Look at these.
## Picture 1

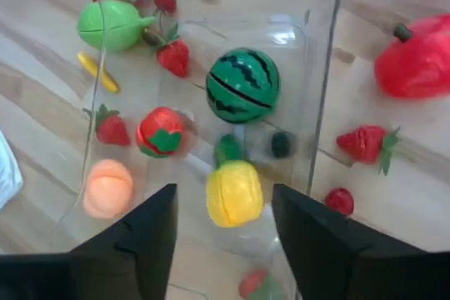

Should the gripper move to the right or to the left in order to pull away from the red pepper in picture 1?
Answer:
left
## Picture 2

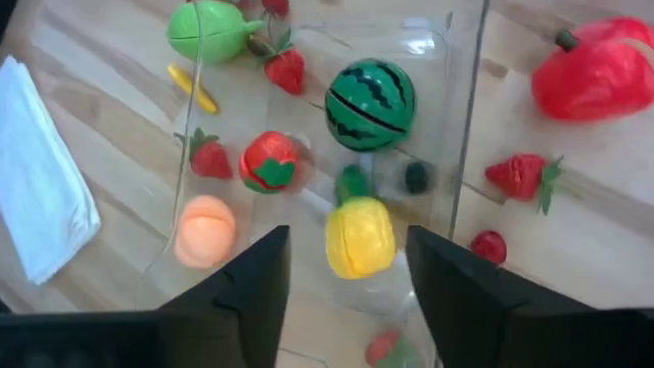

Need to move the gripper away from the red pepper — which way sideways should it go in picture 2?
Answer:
left
